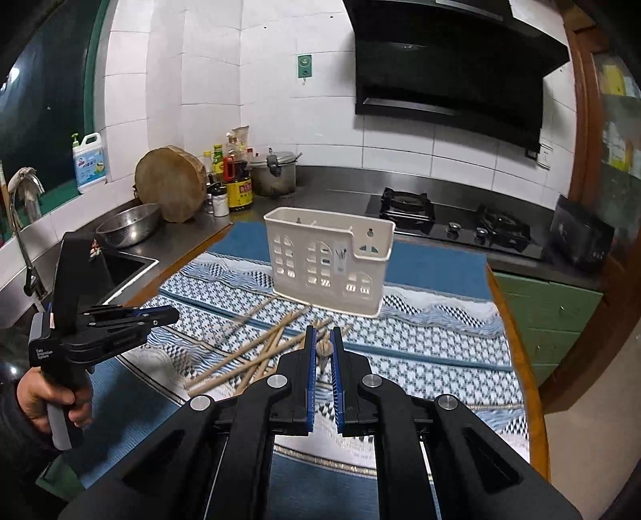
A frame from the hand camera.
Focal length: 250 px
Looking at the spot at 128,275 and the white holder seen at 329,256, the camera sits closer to the white holder seen at 329,256.
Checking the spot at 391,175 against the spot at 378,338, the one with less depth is the spot at 378,338.
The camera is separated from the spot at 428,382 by two hundred seventy-six millimetres.
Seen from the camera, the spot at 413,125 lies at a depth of nine hundred eleven millimetres.
